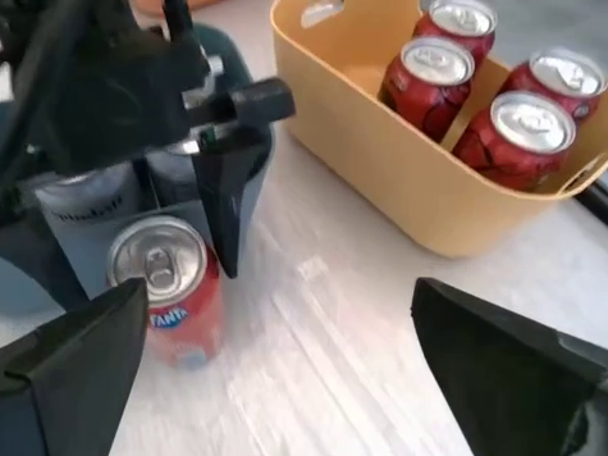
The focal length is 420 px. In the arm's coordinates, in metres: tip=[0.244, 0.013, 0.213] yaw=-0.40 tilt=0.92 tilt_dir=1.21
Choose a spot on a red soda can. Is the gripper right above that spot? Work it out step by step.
Red soda can: pixel (561, 74)
Spot straight below the gripper: (278, 419)
Gap right in the picture ≈ 0.216 m
Gap up in the picture ≈ 0.218 m
Picture right, in the arm's axes = (cos(yaw), sin(yaw)) = (cos(-0.40), sin(-0.40)) = (0.921, -0.389)
Picture up, in the arm's axes = (-sin(yaw), cos(yaw)) = (0.389, 0.921)
Move = gap right × picture right + gap up × picture up = 0.216 × (0.921, -0.389) + 0.218 × (0.389, 0.921) = (0.284, 0.117) m
Target = tip + move = (0.244, 0.013) + (0.284, 0.117) = (0.528, 0.130) m
Distance to move = √(0.284² + 0.117²) = 0.307 m
Lined up (within 0.02 m)? 0.307 ≥ 0.02, so no
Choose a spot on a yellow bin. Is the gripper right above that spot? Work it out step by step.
Yellow bin: pixel (456, 211)
Spot straight below the gripper: (278, 419)
Gap right in the picture ≈ 0.134 m
Gap up in the picture ≈ 0.129 m
Picture right, in the arm's axes = (cos(yaw), sin(yaw)) = (cos(-0.40), sin(-0.40)) = (0.921, -0.389)
Picture up, in the arm's axes = (-sin(yaw), cos(yaw)) = (0.389, 0.921)
Move = gap right × picture right + gap up × picture up = 0.134 × (0.921, -0.389) + 0.129 × (0.389, 0.921) = (0.174, 0.067) m
Target = tip + move = (0.244, 0.013) + (0.174, 0.067) = (0.418, 0.080) m
Distance to move = √(0.174² + 0.067²) = 0.186 m
Lined up (within 0.02 m)? 0.186 ≥ 0.02, so no
